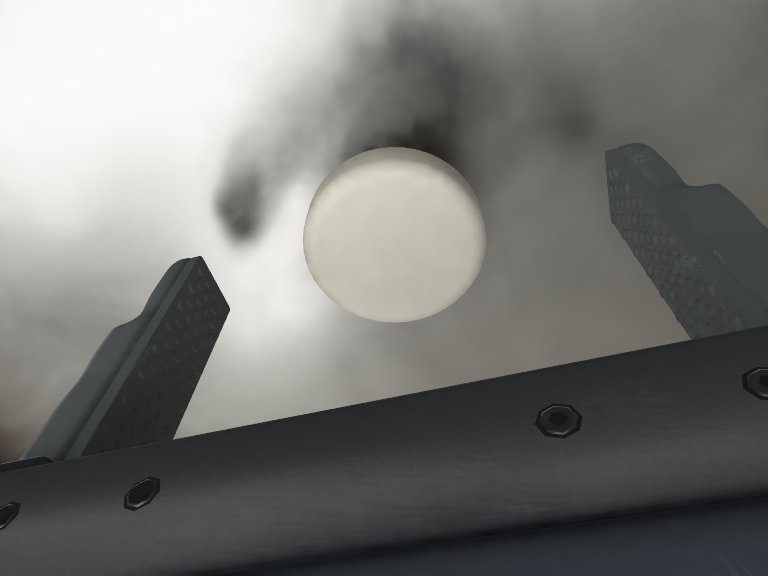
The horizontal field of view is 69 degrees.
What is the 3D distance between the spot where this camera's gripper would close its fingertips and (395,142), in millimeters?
29

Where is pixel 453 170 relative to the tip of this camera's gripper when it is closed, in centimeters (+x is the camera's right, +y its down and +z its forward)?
(1.3, -1.6, -1.3)

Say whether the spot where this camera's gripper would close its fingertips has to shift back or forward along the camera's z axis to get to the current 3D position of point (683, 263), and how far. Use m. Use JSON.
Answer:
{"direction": "back", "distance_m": 0.056}

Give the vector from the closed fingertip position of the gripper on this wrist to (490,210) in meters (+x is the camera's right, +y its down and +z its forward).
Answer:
(0.029, -0.010, 0.020)

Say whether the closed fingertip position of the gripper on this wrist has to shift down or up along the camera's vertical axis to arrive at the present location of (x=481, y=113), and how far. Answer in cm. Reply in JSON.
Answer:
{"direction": "up", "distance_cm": 3.5}

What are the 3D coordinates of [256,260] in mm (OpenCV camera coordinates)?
(-42, -9, 186)

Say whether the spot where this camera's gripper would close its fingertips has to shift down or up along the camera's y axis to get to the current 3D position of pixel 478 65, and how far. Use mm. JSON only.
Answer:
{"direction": "up", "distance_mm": 46}

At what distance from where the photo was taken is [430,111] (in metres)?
0.159

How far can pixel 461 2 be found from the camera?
0.143m

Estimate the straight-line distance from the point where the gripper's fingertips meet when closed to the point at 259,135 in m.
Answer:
0.051

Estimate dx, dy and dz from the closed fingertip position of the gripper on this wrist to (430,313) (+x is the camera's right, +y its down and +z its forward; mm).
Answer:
(9, 21, 0)

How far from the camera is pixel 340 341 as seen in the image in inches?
8.05

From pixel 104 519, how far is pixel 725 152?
177mm

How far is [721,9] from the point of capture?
14.3cm

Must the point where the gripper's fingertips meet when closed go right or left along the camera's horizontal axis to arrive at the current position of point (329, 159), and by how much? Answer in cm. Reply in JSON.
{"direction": "left", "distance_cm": 2.0}

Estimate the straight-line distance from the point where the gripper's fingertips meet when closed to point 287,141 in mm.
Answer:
44

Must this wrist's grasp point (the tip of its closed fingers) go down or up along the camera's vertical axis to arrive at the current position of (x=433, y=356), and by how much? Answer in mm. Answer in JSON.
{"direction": "down", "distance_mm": 39}

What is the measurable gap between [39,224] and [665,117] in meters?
0.192

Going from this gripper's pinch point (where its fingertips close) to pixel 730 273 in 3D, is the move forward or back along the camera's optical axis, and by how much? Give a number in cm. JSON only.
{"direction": "back", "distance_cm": 6.5}

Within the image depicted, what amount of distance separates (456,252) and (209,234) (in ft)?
0.274
